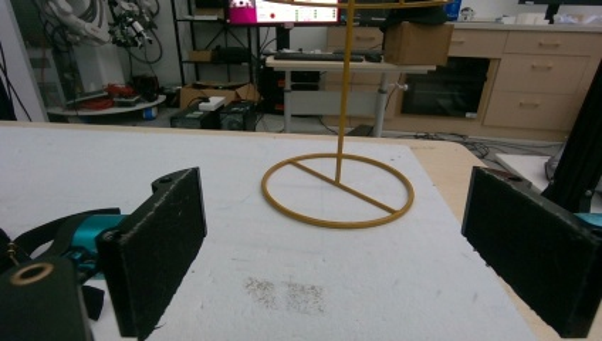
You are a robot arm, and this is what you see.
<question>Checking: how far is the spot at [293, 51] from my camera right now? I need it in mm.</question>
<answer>1637</answer>
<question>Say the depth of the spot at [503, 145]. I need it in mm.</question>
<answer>2303</answer>
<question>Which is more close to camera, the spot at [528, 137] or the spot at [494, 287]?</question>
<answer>spot at [494, 287]</answer>
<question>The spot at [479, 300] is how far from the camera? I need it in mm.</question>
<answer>192</answer>
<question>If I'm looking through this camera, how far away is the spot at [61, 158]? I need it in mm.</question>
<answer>378</answer>
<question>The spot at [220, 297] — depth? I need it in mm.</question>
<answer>191</answer>
